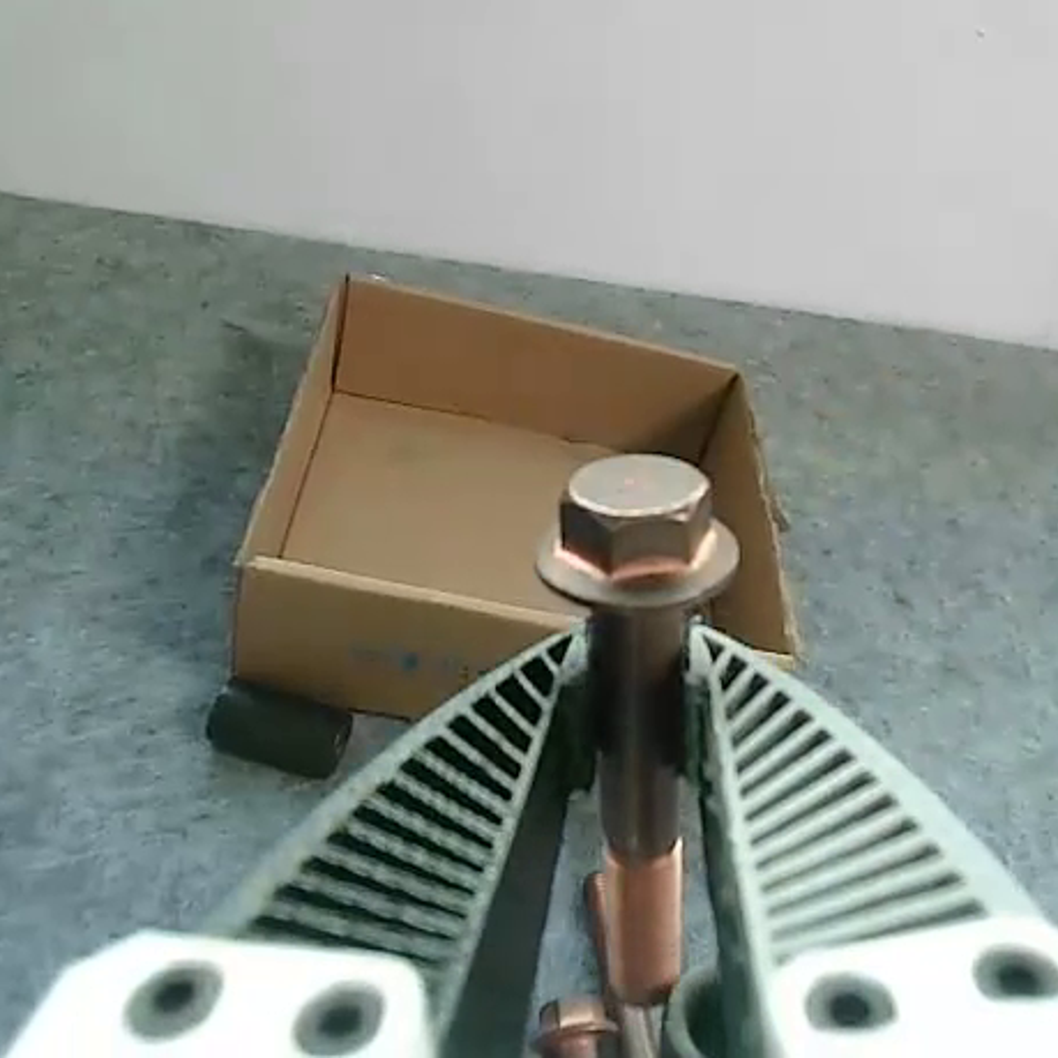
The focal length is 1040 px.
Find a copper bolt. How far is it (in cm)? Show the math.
Location: (575, 1022)
Endpoints: (540, 1026), (614, 1026)
Apparent span = 614 - 540 = 74 px
True span ≈ 1.7 cm
Depth = focal length · true span / apparent span = 1040 · 1.7 / 74 = 23.9 cm
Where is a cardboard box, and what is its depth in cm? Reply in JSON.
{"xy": [446, 413], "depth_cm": 41.0}
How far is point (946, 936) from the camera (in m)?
0.078
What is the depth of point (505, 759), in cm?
11.0
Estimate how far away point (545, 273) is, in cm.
51.8
